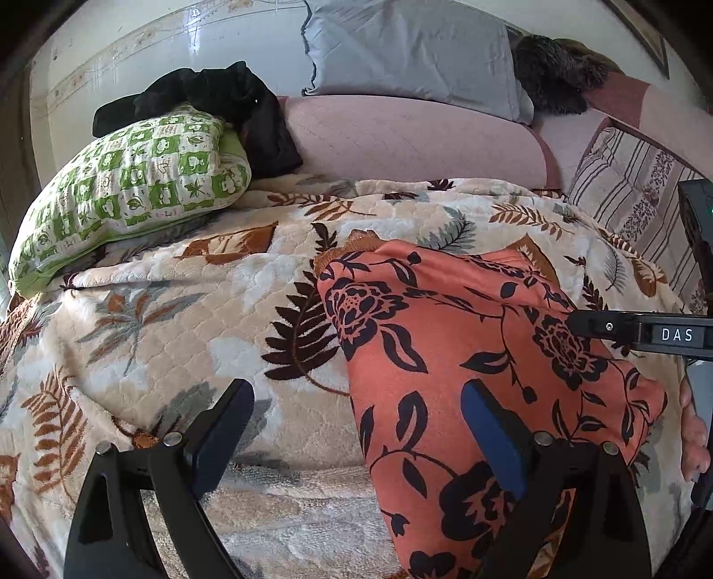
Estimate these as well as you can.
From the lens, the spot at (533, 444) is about 6 cm away.
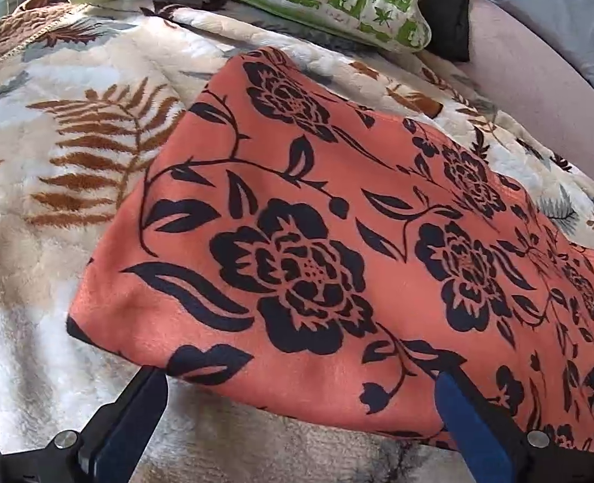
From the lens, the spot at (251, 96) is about 18 cm away.
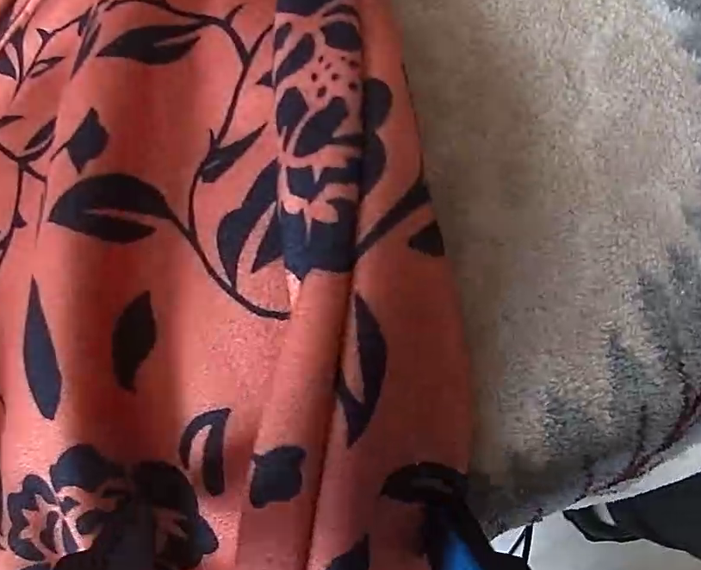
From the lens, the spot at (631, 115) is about 9 cm away.
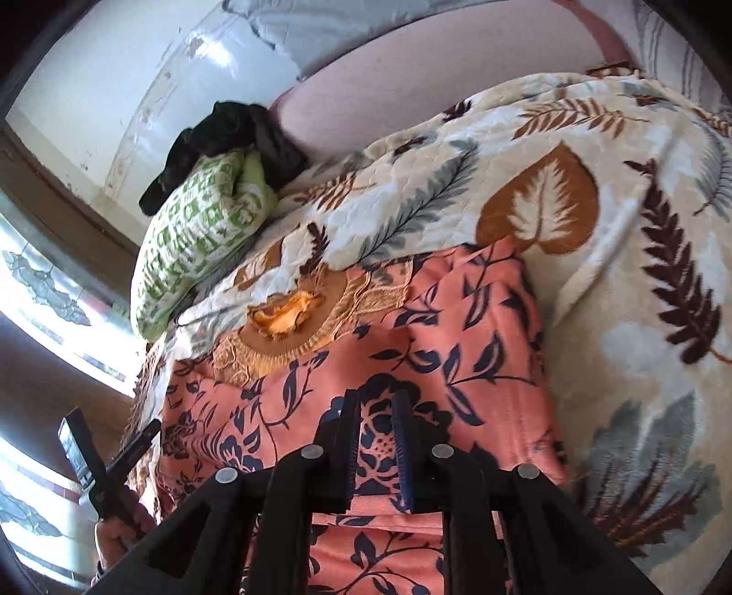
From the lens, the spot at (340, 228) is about 34 cm away.
